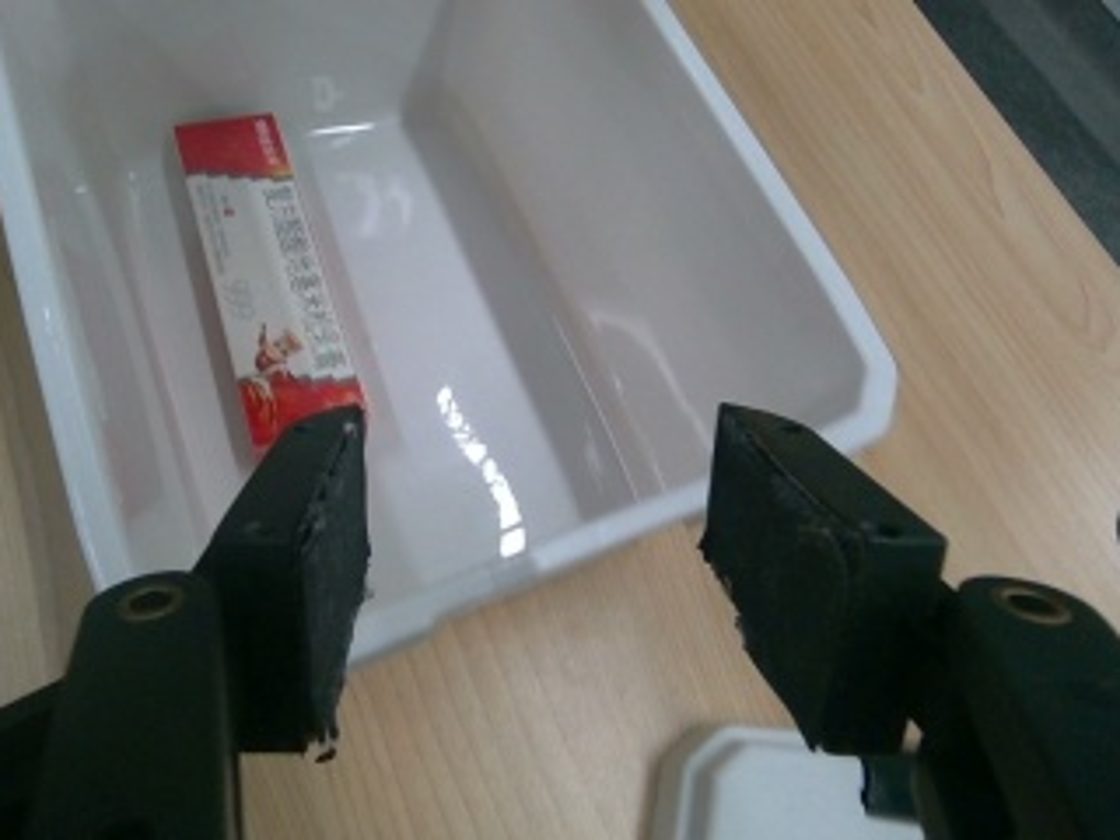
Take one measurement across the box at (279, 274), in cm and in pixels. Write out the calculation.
Real size ~ 3.9 cm
Opposite edges: (216, 290), (321, 264)
Size in the image = sqrt((321 - 216)**2 + (290 - 264)**2) = 108 px
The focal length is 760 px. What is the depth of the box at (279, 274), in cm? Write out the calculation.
Distance from the camera = focal length * real size / size in the image = 760 * 3.9 / 108 = 27.4 cm
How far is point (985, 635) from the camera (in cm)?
6.3
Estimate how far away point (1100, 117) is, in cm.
144.6
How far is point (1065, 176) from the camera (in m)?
1.373
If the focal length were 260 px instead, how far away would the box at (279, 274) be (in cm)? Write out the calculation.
Distance from the camera = focal length * real size / size in the image = 260 * 3.9 / 108 = 9.4 cm
